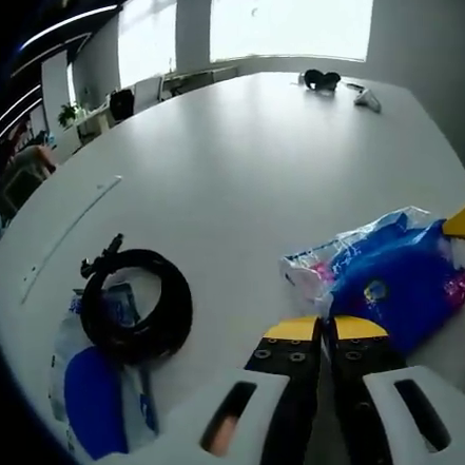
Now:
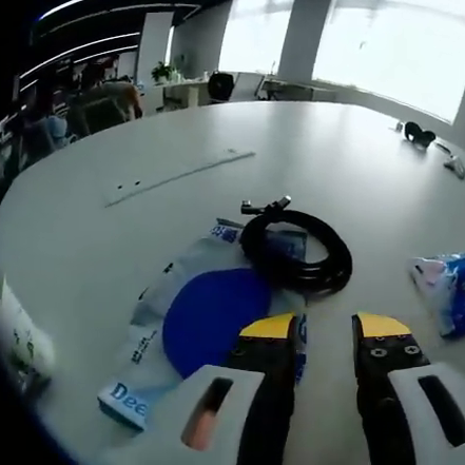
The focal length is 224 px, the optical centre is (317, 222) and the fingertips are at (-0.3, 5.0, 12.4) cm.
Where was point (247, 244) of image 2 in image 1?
[84, 317]
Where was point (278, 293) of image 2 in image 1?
[123, 371]
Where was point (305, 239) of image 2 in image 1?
[130, 292]
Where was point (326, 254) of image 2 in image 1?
[155, 303]
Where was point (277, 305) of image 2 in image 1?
[126, 385]
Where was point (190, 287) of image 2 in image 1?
[68, 378]
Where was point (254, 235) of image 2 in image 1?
[90, 302]
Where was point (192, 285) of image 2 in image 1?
[69, 376]
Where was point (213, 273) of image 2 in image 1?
[76, 358]
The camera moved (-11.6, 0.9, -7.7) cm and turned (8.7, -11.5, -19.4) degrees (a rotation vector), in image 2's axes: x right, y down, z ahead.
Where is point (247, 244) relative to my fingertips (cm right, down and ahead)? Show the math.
In image 1: (84, 317)
Lens distortion: too large to triangulate
Depth by eye ≈ 19.3 cm
Right of the camera ≈ -6.3 cm
Down from the camera ≈ 2.0 cm
From the fingertips = (right, down, depth) - fingertips = (-6.3, 2.0, 19.3) - (-0.3, 5.0, 12.4) = (-6.0, -3.0, 6.9) cm
Would closing now pinch that exact spot? no
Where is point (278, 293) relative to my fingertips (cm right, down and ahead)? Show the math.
In image 1: (123, 371)
Lens distortion: too large to triangulate
Depth by eye ≈ 17.6 cm
Right of the camera ≈ -3.2 cm
Down from the camera ≈ 5.9 cm
From the fingertips = (right, down, depth) - fingertips = (-3.2, 5.9, 17.6) - (-0.3, 5.0, 12.4) = (-2.9, 0.9, 5.2) cm
Would closing now pinch that exact spot? no
